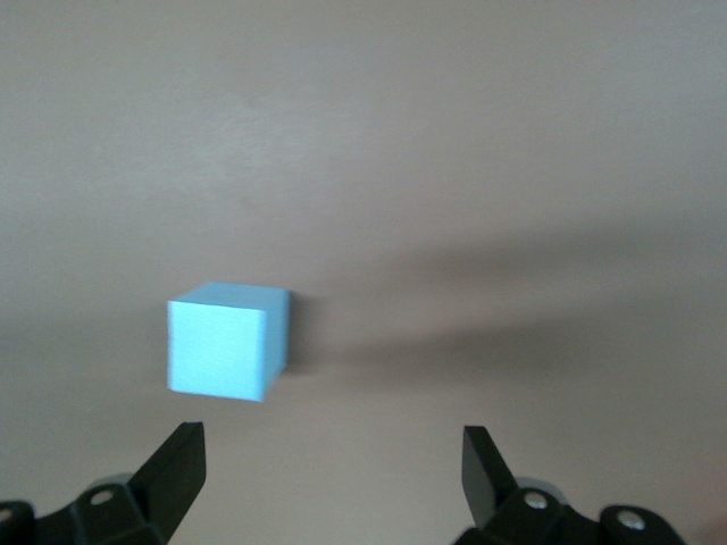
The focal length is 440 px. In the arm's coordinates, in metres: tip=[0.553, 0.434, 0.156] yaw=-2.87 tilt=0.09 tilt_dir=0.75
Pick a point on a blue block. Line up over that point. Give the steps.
Blue block: at (228, 328)
Spot straight below the gripper: (367, 320)
Gap right in the image ~ -0.073 m
Gap up in the image ~ 0.016 m
Image right, in the arm's axes = (cos(yaw), sin(yaw)) = (cos(-2.87), sin(-2.87)) = (-0.963, -0.268)
Image up, in the arm's axes = (-sin(yaw), cos(yaw)) = (0.268, -0.963)
Move = gap right * image right + gap up * image up = -0.073 * (-0.963, -0.268) + 0.016 * (0.268, -0.963) = (0.075, 0.004) m
Goal = tip + move = (0.553, 0.434) + (0.075, 0.004) = (0.628, 0.438) m
Length of the move = sqrt(0.075**2 + 0.004**2) = 0.075 m
Lined up already (within 0.02 m)? 0.075 >= 0.02, so no
